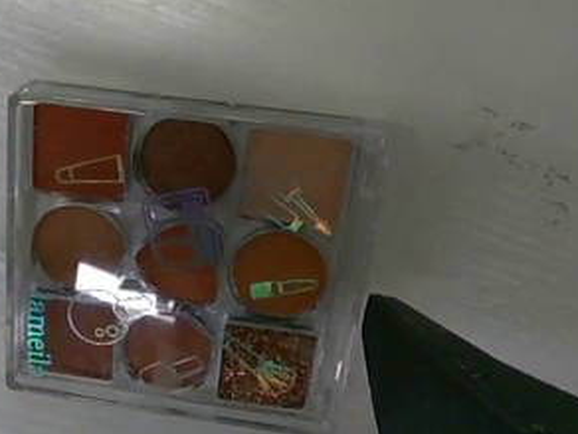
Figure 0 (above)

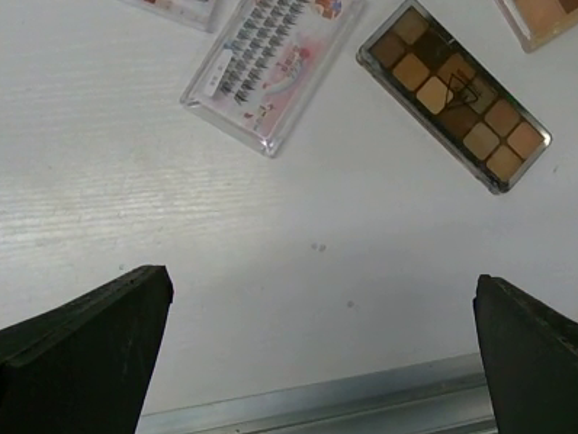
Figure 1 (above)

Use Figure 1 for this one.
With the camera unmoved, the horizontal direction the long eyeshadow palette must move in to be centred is left.
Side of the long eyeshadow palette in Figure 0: left.
